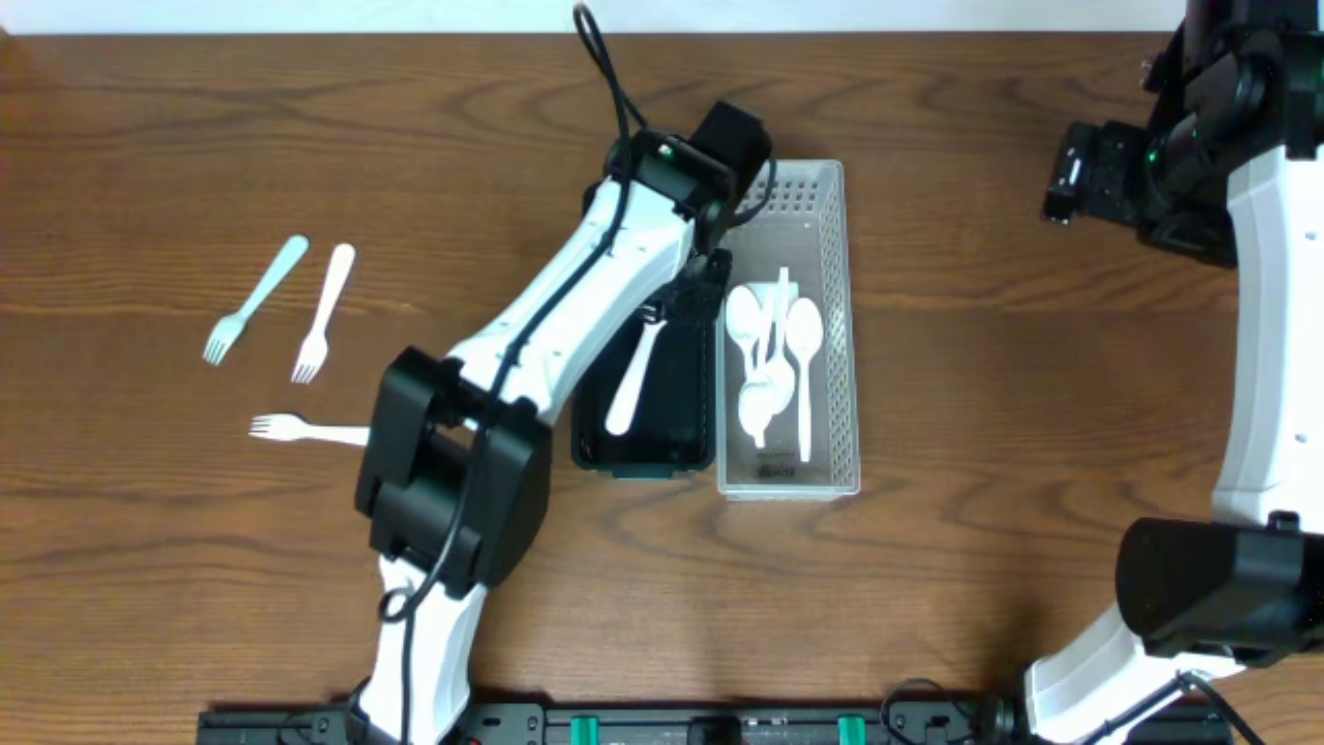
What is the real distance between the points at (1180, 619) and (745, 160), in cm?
40.6
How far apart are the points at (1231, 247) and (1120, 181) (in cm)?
8.2
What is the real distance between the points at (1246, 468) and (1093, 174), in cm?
25.2
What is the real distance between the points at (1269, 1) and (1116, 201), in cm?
14.9
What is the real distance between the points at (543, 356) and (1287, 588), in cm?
36.8
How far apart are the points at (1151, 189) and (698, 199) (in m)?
0.28
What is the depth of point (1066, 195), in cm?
65.1
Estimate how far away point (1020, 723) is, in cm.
69.1
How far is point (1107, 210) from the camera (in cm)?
62.1
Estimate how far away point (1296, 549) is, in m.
0.41
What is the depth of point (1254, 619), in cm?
47.0
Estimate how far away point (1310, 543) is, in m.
0.49
